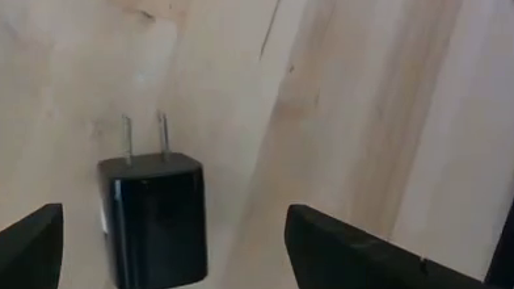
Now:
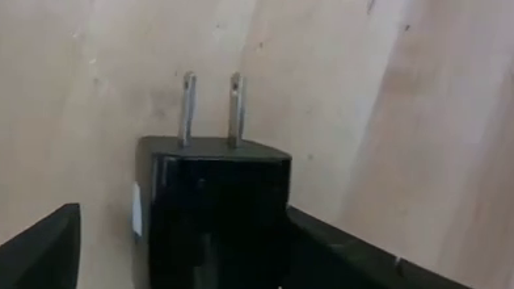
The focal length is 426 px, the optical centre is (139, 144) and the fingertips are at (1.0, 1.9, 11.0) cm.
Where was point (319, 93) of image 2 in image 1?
[222, 118]
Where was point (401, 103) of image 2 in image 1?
[289, 125]
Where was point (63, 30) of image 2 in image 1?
[26, 78]
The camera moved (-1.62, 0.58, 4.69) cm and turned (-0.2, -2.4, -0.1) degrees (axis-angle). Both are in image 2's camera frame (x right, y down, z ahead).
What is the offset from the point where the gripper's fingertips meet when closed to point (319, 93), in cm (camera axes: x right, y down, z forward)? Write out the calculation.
In image 1: (222, 118)
Lens distortion: small
Without the rotation = (222, 118) rotated by (0.2, 2.4, 0.1) degrees = (241, 116)
Parallax in x = 241 - 319 = -78 px
Pixels from centre = 241 - 139 = 102 px
Depth = (focal length × move right - pixels from centre × move ahead) / parallax = (426 × (-1.62) - 102 × 4.69) / (-78) = (-690.12 - 478.38) / (-78) = -1168.5 / (-78) = 15.0 cm
Right of the camera = (x - centre x) × depth / focal length = (319 - 139) × 15.0 / 426 = 6.3 cm
Down from the camera = (y - centre y) × depth / focal length = (93 - 144) × 15.0 / 426 = -1.8 cm
From the fingertips = (right, down, depth) - fingertips = (6.3, -1.8, 15.0) - (1.0, 1.9, 11.0) = (5.3, -3.7, 4.0) cm
Between the fingers? no
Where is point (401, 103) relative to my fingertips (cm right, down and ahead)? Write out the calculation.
In image 1: (289, 125)
Lens distortion: small
Without the rotation = (289, 125) rotated by (0.2, 2.4, 0.1) degrees = (309, 123)
Parallax in x = 309 - 401 = -92 px
Pixels from centre = 309 - 139 = 170 px
Depth = (focal length × move right - pixels from centre × move ahead) / parallax = (426 × (-1.62) - 170 × 4.69) / (-92) = (-690.12 - 797.3) / (-92) = -1487.42 / (-92) = 16.2 cm
Right of the camera = (x - centre x) × depth / focal length = (401 - 139) × 16.2 / 426 = 10.0 cm
Down from the camera = (y - centre y) × depth / focal length = (103 - 144) × 16.2 / 426 = -1.6 cm
From the fingertips = (right, down, depth) - fingertips = (10.0, -1.6, 16.2) - (1.0, 1.9, 11.0) = (9.0, -3.5, 5.2) cm
Between the fingers? no
